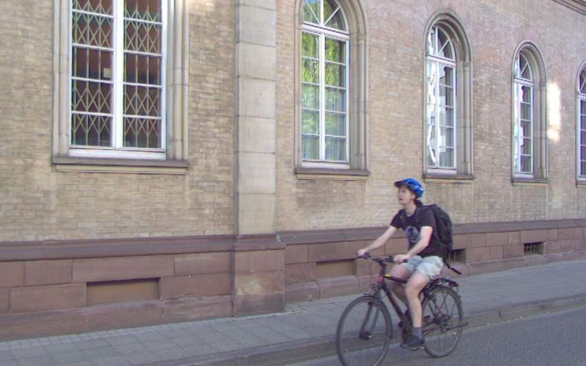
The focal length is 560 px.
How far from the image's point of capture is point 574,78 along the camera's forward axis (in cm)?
1494

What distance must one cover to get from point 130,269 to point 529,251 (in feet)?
30.3

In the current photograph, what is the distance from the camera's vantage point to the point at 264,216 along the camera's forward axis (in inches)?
280

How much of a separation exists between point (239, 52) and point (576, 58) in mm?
10550

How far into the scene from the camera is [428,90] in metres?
10.6

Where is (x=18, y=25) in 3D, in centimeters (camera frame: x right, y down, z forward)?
(-286, -157, 560)

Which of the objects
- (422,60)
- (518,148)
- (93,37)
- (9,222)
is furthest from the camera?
(518,148)

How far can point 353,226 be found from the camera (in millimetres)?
8775

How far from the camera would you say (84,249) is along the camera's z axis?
5.83 meters

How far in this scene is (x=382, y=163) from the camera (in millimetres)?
9241

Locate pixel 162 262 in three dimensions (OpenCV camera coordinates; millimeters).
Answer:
(-1499, 874, 6294)

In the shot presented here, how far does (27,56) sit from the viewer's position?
18.3ft

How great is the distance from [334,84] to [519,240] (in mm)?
6548

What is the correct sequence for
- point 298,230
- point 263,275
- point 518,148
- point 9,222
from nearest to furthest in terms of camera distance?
point 9,222 → point 263,275 → point 298,230 → point 518,148

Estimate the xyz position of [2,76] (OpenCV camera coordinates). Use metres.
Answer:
(-2.95, -1.04, 5.44)

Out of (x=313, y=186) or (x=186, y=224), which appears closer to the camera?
(x=186, y=224)

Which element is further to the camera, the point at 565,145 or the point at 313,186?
the point at 565,145

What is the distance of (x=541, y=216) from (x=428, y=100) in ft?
14.4

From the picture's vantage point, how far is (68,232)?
19.1 ft

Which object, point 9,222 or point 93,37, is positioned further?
point 93,37

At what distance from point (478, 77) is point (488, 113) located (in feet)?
2.41

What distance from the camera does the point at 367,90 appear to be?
353 inches

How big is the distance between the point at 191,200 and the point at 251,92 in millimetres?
1529
